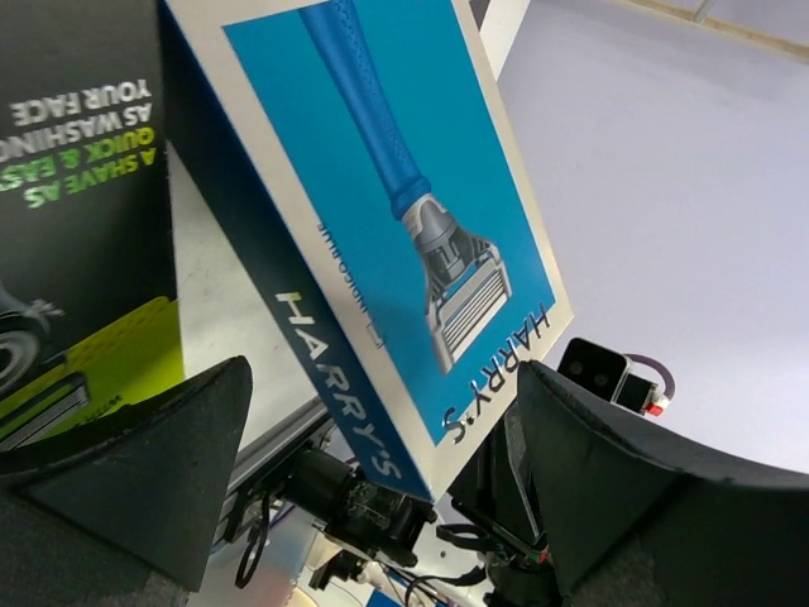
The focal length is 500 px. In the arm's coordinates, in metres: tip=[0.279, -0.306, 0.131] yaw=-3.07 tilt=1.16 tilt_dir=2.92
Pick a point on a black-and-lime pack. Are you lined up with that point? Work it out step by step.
Black-and-lime pack: at (89, 283)
Where the gripper would land if it went straight down: (385, 366)
Gap right in the picture: about -0.023 m
Gap up in the picture: about 0.045 m
Picture right, in the arm's axes = (cos(yaw), sin(yaw)) = (cos(-3.07), sin(-3.07)) = (-0.997, -0.072)
Picture up, in the arm's axes = (-sin(yaw), cos(yaw)) = (0.072, -0.997)
Move = gap right * picture right + gap up * picture up = -0.023 * (-0.997, -0.072) + 0.045 * (0.072, -0.997) = (0.026, -0.043) m
Target = tip + move = (0.279, -0.306) + (0.026, -0.043) = (0.305, -0.349) m
Distance to move = sqrt(0.026^2 + (-0.043)^2) = 0.050 m
Lined up (within 0.02 m)? 0.050 >= 0.02, so no
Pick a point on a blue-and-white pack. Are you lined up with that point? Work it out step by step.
Blue-and-white pack: at (341, 133)
Where the gripper would land if it went straight down: (385, 366)
Gap right in the picture: about 0.041 m, after correcting for the viewing angle (in raw pixels, the point is left of the landing spot)
Gap up in the picture: about 0.043 m
Picture right, in the arm's axes = (cos(yaw), sin(yaw)) = (cos(-3.07), sin(-3.07)) = (-0.997, -0.072)
Picture up, in the arm's axes = (-sin(yaw), cos(yaw)) = (0.072, -0.997)
Move = gap right * picture right + gap up * picture up = 0.041 * (-0.997, -0.072) + 0.043 * (0.072, -0.997) = (-0.038, -0.046) m
Target = tip + move = (0.279, -0.306) + (-0.038, -0.046) = (0.241, -0.352) m
Distance to move = sqrt((-0.038)^2 + (-0.046)^2) = 0.060 m
Lined up (within 0.02 m)? 0.060 >= 0.02, so no
